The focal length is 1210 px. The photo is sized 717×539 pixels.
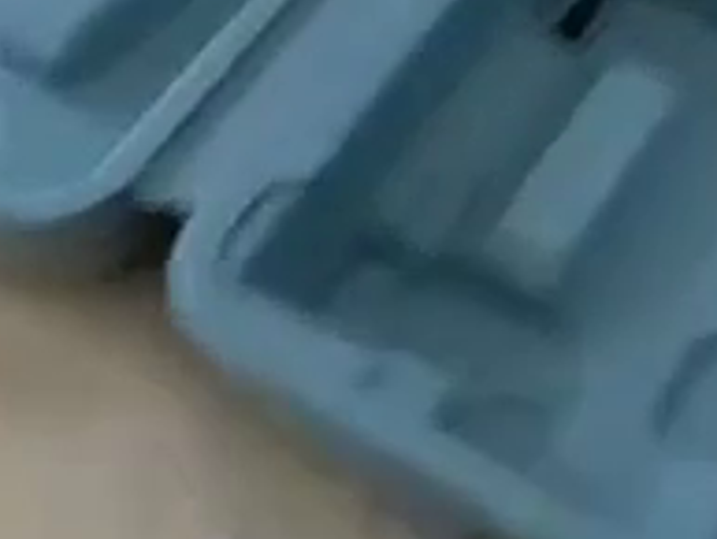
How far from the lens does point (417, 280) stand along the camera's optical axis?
0.141m

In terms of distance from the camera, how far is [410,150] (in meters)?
0.145

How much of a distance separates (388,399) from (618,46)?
63mm

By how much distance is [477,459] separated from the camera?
0.115 metres

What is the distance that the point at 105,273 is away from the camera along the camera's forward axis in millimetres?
147

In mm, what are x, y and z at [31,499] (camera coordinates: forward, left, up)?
(132, 37, -26)

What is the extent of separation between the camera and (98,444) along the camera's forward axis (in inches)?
5.39

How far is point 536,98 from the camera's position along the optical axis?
15.2 cm

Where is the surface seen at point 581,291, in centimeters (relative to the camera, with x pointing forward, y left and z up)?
(13.9, -2.4, -0.3)

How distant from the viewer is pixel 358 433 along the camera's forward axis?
116 mm

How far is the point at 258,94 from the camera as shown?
137mm

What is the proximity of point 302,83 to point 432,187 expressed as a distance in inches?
0.77

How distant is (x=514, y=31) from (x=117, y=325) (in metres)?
0.061

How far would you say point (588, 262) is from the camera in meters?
0.139

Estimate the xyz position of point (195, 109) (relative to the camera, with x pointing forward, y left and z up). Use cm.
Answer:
(13.6, 1.9, 1.8)

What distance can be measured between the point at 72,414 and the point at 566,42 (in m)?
0.076

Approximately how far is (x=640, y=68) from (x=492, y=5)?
0.019 m
